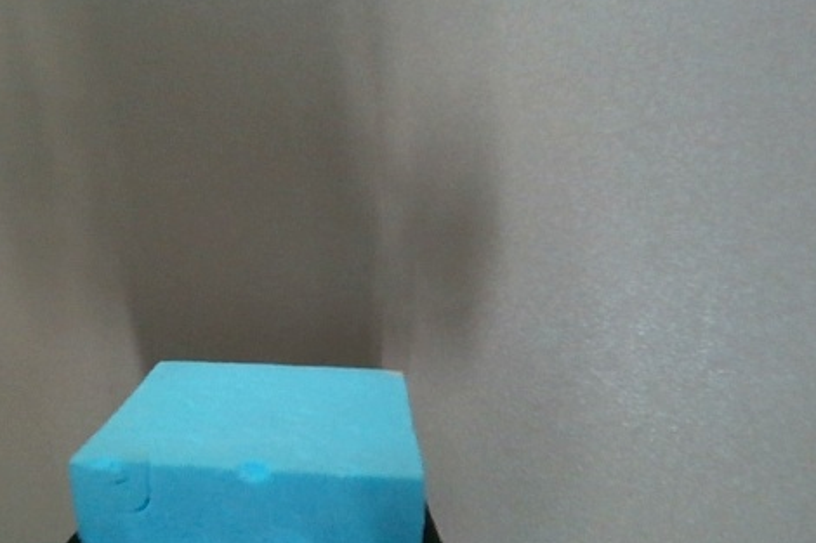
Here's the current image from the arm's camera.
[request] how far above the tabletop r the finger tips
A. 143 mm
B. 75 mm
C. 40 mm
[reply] C
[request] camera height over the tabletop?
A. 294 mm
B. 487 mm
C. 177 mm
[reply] C
